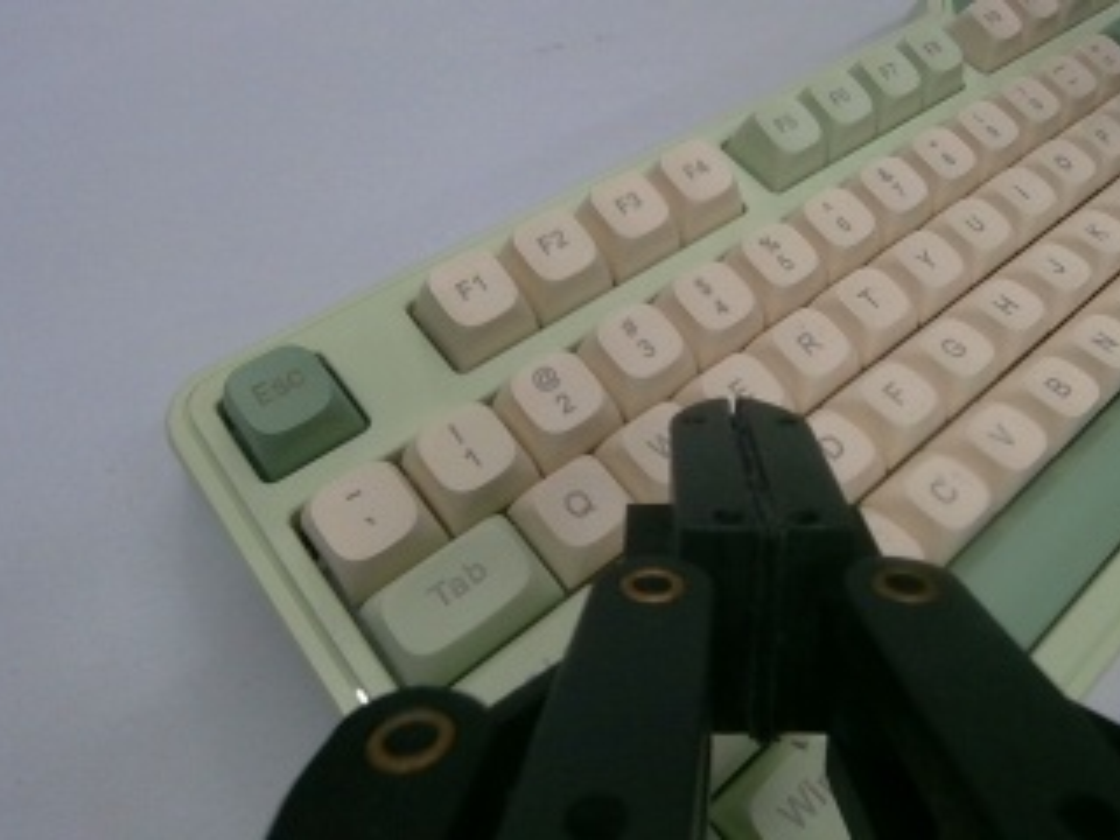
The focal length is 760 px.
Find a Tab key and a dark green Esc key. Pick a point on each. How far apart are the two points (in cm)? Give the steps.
Tab key: pixel (453, 589), depth ≈ 12.2 cm
Dark green Esc key: pixel (292, 407), depth ≈ 13.1 cm
Gap in the image plane ≈ 4.2 cm
Depth gap = 13.1 − 12.2 = 0.9 cm
Total distance = √(gap in the image plane² + depth gap²) = √(4.2² + 0.9²) = 4.3 cm
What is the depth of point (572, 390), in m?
0.141
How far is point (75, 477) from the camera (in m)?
0.161
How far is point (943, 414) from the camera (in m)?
0.154
